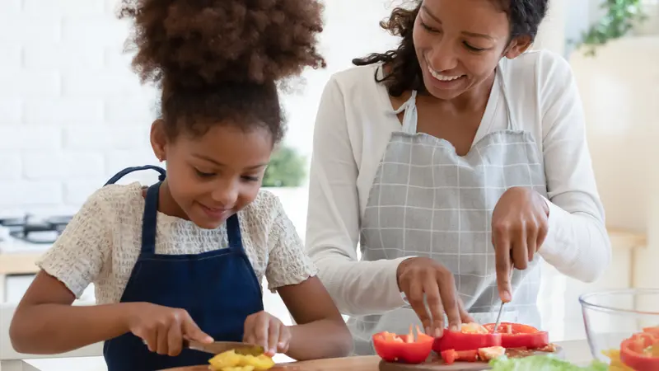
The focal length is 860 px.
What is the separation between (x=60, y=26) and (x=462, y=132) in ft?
5.39

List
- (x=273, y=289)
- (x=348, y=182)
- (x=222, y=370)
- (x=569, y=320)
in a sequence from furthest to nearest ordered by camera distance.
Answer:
(x=569, y=320), (x=348, y=182), (x=273, y=289), (x=222, y=370)

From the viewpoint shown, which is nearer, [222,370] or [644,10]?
[222,370]

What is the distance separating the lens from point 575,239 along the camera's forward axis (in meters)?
1.46

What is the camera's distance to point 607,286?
9.94 feet

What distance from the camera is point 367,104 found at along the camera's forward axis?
5.35 ft

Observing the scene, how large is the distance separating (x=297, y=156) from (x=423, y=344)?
1978 mm

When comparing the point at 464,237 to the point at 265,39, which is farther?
the point at 464,237

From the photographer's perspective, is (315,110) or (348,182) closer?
(348,182)

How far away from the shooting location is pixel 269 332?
1.16m

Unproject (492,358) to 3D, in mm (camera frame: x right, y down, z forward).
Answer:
(221, 234, 1166)

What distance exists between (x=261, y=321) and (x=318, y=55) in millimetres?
404

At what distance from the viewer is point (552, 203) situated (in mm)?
1448

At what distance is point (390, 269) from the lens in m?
1.39

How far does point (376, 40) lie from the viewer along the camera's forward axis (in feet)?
10.7

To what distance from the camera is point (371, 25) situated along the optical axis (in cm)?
322

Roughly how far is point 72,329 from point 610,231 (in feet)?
7.82

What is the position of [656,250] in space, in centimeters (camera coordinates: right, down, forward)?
(111, 22, 292)

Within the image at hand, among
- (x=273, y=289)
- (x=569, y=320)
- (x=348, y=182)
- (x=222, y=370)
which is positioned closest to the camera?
(x=222, y=370)

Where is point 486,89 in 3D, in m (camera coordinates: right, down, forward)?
(0.30, -0.18, 1.64)

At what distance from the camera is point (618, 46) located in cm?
304

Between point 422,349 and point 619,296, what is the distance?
0.27 meters

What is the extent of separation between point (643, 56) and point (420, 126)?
1660mm
